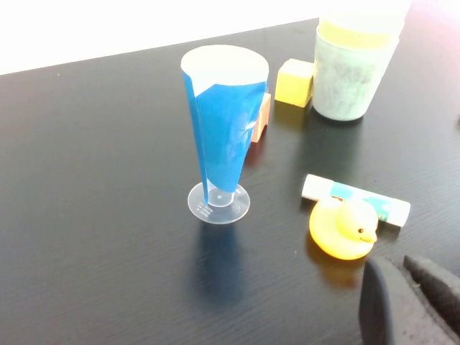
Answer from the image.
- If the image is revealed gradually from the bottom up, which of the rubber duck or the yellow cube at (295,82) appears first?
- The rubber duck
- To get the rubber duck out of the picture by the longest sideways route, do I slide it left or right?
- Left
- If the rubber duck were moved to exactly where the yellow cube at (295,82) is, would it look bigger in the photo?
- No
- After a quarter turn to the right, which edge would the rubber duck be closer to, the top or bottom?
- Bottom
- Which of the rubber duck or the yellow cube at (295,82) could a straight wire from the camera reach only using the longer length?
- The yellow cube
